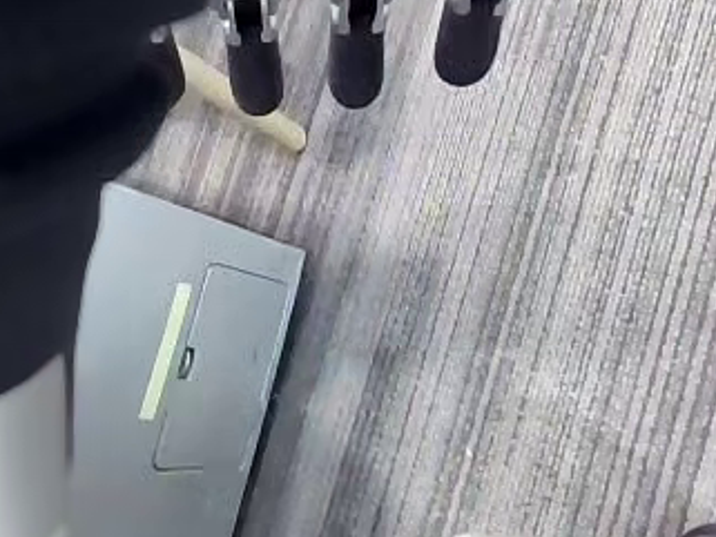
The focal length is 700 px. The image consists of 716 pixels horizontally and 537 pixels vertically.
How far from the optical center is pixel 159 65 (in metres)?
0.06

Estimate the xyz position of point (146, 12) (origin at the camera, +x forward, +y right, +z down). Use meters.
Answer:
(0.057, -0.018, -0.022)

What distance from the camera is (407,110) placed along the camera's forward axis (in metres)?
0.60

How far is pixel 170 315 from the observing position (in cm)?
45.9

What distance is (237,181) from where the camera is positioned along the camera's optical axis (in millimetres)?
679

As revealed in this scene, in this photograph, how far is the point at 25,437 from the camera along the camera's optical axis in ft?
0.23

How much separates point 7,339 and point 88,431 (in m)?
0.39

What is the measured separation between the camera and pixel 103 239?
1.351 ft

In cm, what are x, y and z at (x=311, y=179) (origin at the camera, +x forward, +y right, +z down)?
(63.2, -4.2, -8.1)

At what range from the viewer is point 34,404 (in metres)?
0.07

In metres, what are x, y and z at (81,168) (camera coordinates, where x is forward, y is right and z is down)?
(0.060, -0.025, -0.009)

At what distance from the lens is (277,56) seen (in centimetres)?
17.7

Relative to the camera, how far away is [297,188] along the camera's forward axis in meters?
0.64
